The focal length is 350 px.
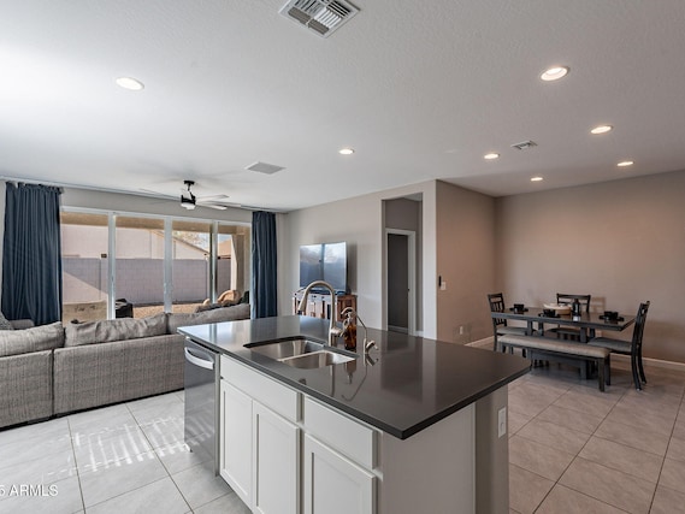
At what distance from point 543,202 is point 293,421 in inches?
220

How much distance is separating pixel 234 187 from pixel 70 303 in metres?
3.26

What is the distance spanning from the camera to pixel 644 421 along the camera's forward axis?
116 inches

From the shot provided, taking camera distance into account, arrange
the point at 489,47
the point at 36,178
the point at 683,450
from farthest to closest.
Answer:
the point at 36,178
the point at 683,450
the point at 489,47

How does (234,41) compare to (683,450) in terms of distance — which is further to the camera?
(683,450)

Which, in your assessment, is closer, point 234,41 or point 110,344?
point 234,41

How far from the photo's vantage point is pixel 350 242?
20.6ft

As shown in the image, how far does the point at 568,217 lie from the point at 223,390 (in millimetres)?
5481

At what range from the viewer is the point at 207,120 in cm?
296

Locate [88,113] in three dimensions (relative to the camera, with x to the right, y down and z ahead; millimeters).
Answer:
(-2013, -1140, 2837)

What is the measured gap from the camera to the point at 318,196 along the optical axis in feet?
20.4

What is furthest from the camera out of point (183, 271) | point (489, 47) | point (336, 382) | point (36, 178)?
point (183, 271)

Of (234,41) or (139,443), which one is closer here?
(234,41)

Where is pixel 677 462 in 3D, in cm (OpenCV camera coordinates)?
(236, 145, 233)

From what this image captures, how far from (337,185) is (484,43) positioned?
141 inches

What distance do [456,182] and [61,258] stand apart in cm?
617

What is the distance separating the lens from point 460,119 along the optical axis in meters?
2.84

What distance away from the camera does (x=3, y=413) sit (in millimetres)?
2994

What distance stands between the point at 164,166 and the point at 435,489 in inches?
175

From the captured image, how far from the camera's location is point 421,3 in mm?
1588

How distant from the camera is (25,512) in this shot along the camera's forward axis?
205cm

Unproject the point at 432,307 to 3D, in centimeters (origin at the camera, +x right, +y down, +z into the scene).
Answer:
(130, 72, 488)

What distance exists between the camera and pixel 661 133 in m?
3.06
